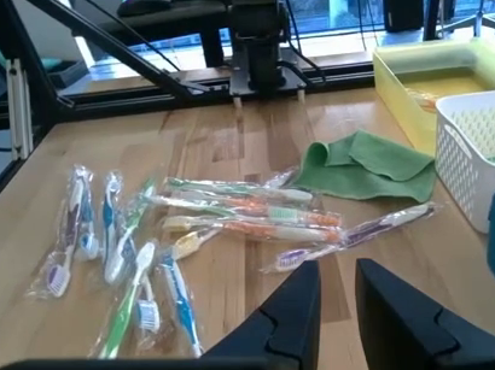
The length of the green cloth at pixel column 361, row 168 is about 156 mm.
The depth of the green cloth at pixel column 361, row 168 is 477 mm.
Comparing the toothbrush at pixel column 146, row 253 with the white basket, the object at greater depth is the white basket.
